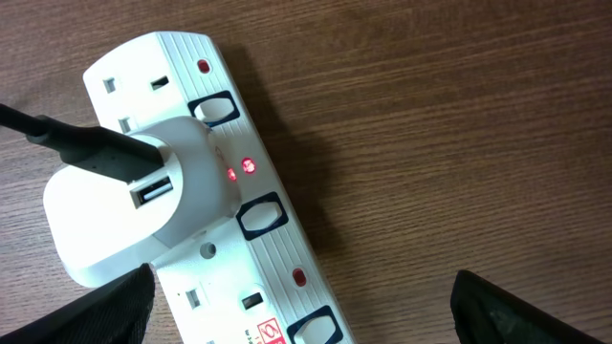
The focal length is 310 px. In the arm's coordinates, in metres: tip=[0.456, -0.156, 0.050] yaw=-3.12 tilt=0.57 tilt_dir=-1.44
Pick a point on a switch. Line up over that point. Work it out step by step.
Switch: pixel (264, 213)
Where the gripper would land: (309, 264)
Error right in the image ≈ -0.020 m
Error up in the image ≈ 0.021 m
Image right, in the arm's axes = (cos(yaw), sin(yaw)) = (cos(-3.12), sin(-3.12)) = (-1.000, -0.022)
Image up, in the arm's axes = (-sin(yaw), cos(yaw)) = (0.022, -1.000)
Move = error right × image right + error up × image up = -0.020 × (-1.000, -0.022) + 0.021 × (0.022, -1.000) = (0.020, -0.021) m
New position = tip + move = (0.456, -0.156) + (0.020, -0.021) = (0.476, -0.177) m
Distance to move = √(0.020² + (-0.021)²) = 0.029 m
Lined up before moving (within 0.02 m)? 0.029 ≥ 0.02, so no
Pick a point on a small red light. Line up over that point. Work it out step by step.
Small red light: pixel (203, 63)
Where the gripper would land: (309, 264)
Error right in the image ≈ -0.052 m
Error up in the image ≈ 0.093 m
Image right, in the arm's axes = (cos(yaw), sin(yaw)) = (cos(-3.12), sin(-3.12)) = (-1.000, -0.022)
Image up, in the arm's axes = (-sin(yaw), cos(yaw)) = (0.022, -1.000)
Move = error right × image right + error up × image up = -0.052 × (-1.000, -0.022) + 0.093 × (0.022, -1.000) = (0.054, -0.092) m
New position = tip + move = (0.456, -0.156) + (0.054, -0.092) = (0.510, -0.248) m
Distance to move = √(0.054² + (-0.092)²) = 0.107 m
Lined up before moving (within 0.02 m)? 0.107 ≥ 0.02, so no
